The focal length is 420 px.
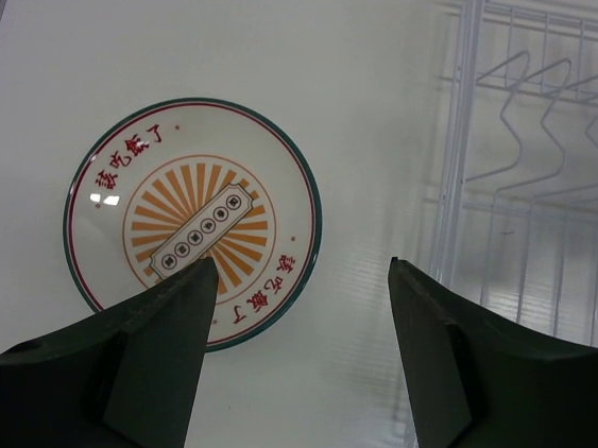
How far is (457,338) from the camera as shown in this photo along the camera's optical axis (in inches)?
3.03

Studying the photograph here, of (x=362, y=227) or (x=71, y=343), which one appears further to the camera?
(x=362, y=227)

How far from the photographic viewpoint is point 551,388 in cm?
4.7

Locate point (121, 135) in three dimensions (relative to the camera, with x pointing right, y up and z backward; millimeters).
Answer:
(-142, 71, -337)

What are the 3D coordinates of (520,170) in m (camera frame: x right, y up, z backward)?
(0.191, 0.046, -0.347)

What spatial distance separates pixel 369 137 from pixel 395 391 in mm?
210

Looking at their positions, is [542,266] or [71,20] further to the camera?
[71,20]

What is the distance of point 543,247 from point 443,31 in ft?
0.68

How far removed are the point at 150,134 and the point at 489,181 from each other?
0.28m

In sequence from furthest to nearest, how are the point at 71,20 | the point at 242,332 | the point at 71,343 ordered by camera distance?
1. the point at 71,20
2. the point at 242,332
3. the point at 71,343

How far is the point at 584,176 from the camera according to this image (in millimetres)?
345

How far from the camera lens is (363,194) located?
347 mm

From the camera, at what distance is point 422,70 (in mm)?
357

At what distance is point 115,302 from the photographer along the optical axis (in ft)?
1.10

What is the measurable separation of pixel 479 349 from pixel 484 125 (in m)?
0.33

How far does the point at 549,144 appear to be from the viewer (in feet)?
1.14

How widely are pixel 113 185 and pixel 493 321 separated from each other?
32.5 centimetres

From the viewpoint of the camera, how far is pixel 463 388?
0.234ft

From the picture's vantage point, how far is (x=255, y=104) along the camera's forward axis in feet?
1.17

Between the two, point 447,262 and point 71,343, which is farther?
point 447,262

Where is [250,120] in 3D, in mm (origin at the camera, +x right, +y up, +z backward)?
(-39, 83, -336)

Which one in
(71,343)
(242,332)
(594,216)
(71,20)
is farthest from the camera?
(71,20)

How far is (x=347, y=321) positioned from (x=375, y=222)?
0.08 m
